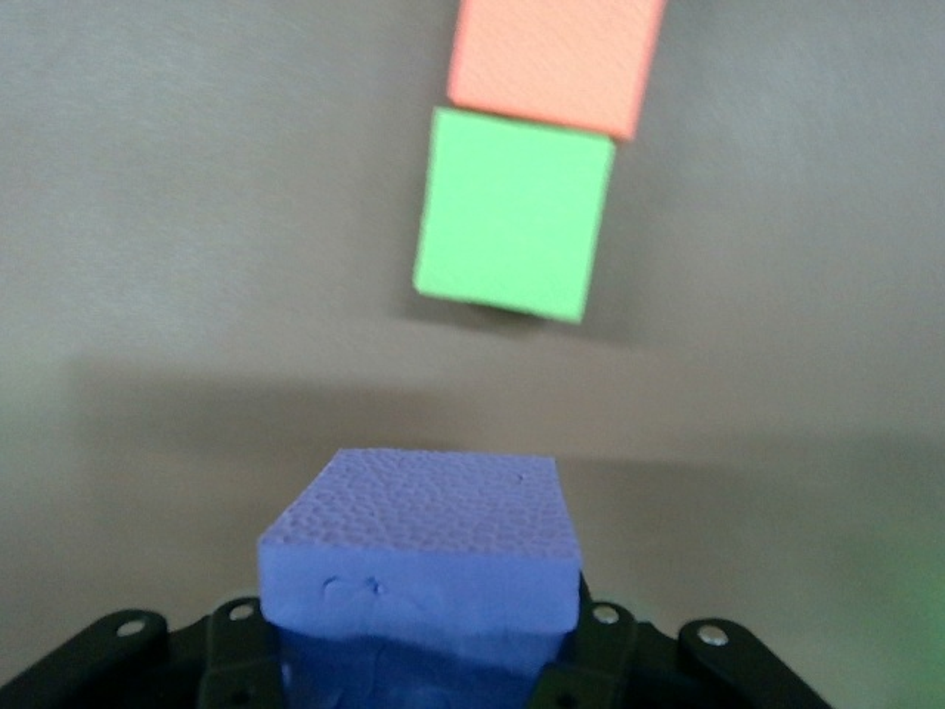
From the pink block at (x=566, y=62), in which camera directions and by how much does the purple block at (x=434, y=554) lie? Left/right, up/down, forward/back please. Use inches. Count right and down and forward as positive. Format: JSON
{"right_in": -1.4, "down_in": 5.1, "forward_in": -3.1}
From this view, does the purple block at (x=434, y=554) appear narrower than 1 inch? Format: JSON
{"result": false}
